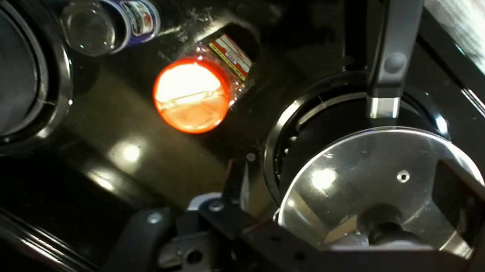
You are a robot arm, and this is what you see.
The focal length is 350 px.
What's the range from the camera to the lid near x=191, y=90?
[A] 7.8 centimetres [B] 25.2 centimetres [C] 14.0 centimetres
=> B
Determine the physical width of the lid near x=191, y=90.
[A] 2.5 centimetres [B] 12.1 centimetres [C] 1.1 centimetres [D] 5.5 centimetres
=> D
